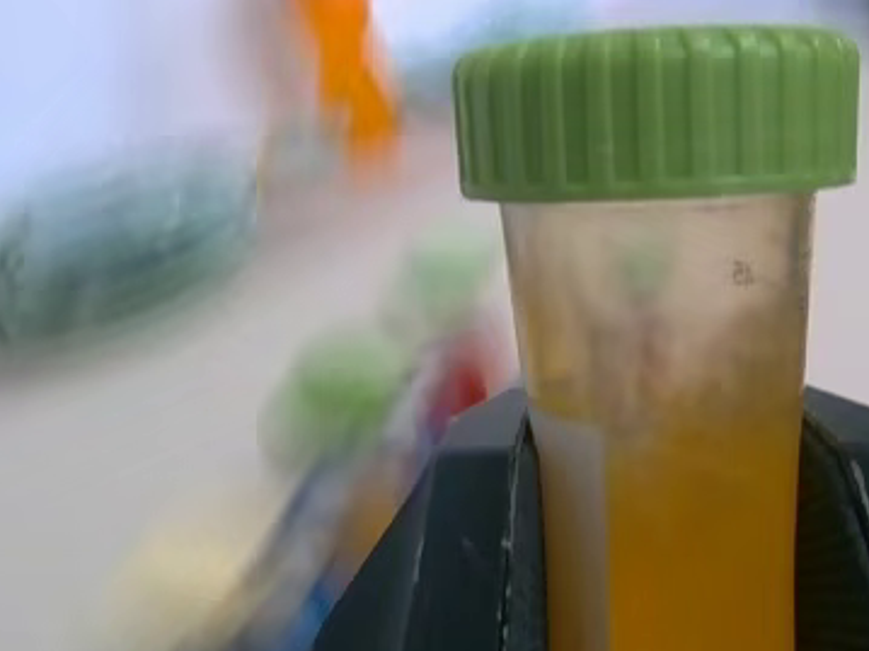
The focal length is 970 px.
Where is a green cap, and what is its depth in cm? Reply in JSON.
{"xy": [671, 110], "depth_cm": 6.7}
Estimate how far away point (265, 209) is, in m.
0.669
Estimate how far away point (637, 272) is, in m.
0.072
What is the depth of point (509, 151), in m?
0.073
